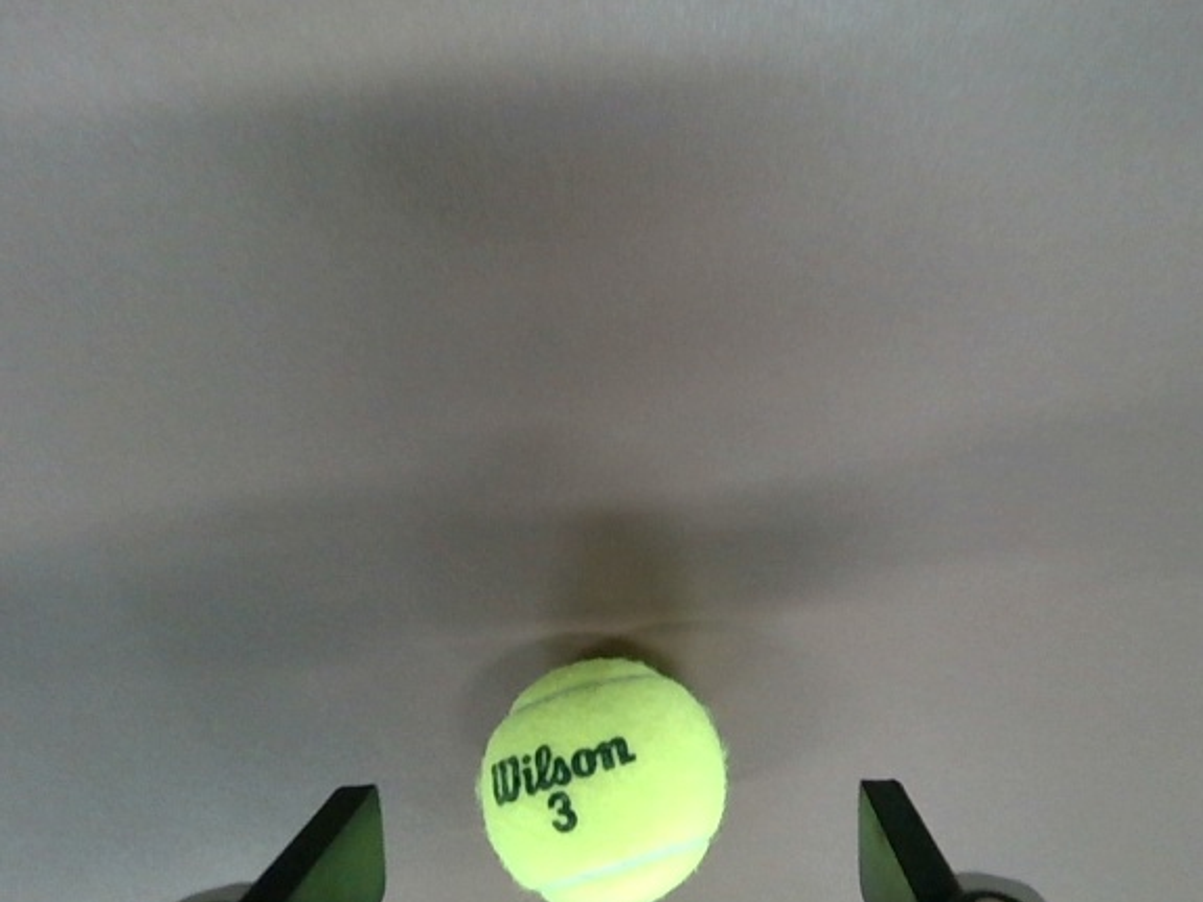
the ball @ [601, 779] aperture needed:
6.5 centimetres
